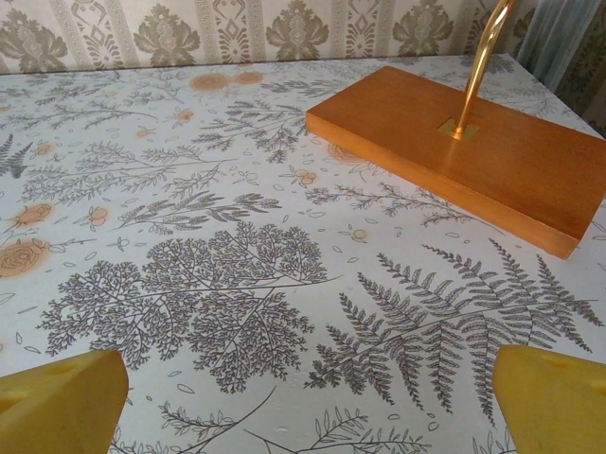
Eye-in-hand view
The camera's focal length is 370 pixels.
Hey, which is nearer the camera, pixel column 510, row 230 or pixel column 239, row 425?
pixel column 239, row 425

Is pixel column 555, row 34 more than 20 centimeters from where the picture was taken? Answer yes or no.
yes

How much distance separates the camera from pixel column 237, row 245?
23.0 centimeters

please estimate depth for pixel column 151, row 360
17.9 centimeters

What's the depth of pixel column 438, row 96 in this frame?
32.1 centimeters

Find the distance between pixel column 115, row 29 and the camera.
38.5 centimeters

